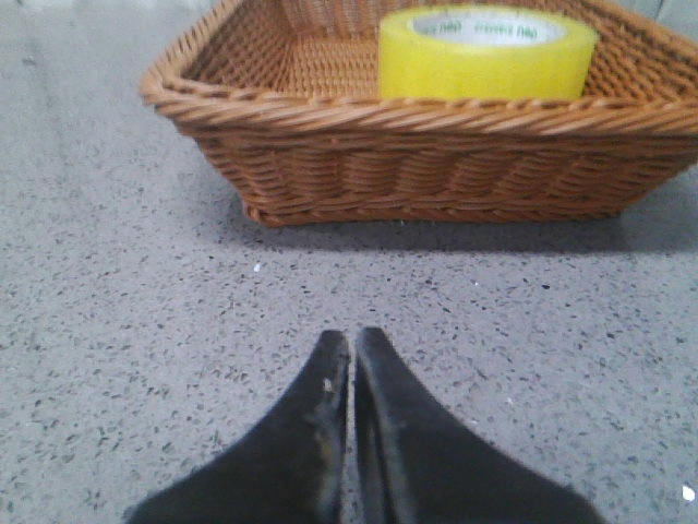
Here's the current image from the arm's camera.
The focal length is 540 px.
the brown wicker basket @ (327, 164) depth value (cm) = 20.3
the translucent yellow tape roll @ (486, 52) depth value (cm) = 24.3
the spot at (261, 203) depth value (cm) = 23.0
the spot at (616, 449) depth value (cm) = 15.3
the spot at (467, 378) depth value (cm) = 17.3
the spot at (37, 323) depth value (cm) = 19.1
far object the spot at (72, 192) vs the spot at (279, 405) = spot at (72, 192)
